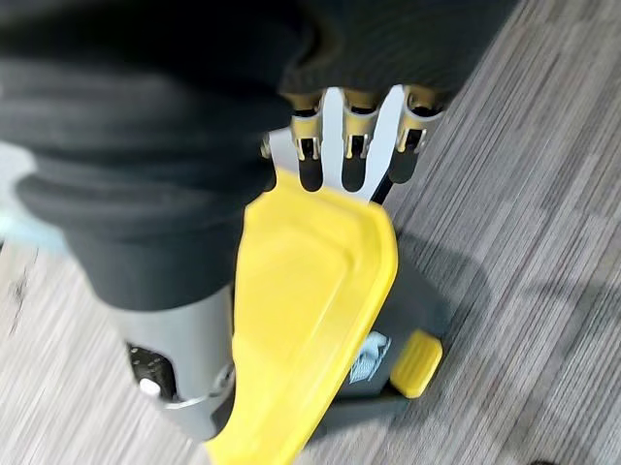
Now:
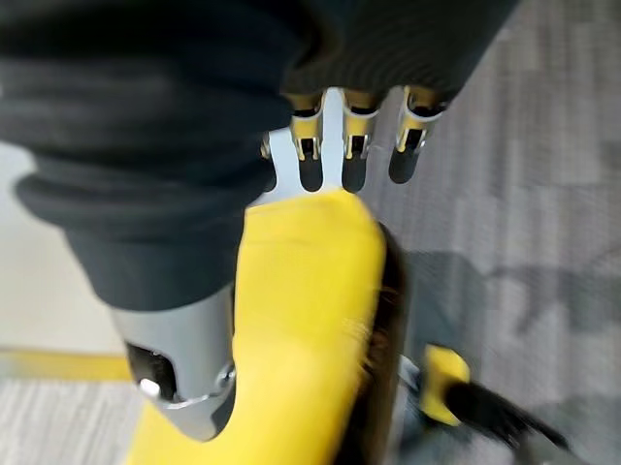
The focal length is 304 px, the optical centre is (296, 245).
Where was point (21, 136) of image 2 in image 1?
on the gripper
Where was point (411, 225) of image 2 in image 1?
[453, 215]
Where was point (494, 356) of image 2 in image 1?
[482, 360]
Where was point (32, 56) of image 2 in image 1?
on the gripper
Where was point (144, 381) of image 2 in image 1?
on the gripper
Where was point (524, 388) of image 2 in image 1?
[497, 397]
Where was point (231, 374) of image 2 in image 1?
on the gripper
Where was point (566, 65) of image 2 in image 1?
out of view
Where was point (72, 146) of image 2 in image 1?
on the gripper
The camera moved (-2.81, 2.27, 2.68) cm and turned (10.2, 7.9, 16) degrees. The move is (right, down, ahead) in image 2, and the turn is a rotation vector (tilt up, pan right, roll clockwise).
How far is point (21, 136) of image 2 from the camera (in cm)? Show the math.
Same point in image 1: it moves with the camera, so can't triangulate
Estimated depth ~ 4.7 cm
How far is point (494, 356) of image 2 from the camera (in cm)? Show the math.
Same point in image 1: (482, 360)
Lens distortion: small
Corrected for the turn = (482, 360) rotated by (-10.2, -7.9, -16) degrees = (470, 362)
Parallax in x = 470 - 494 = -24 px
Pixels from centre = 470 - 296 = 174 px
Depth = (focal length * move right - pixels from centre * move ahead) / parallax = (304 * (-2.81) - 174 * 2.68) / (-24) = (-854.24 - 466.32) / (-24) = -1320.56 / (-24) = 55.0 cm
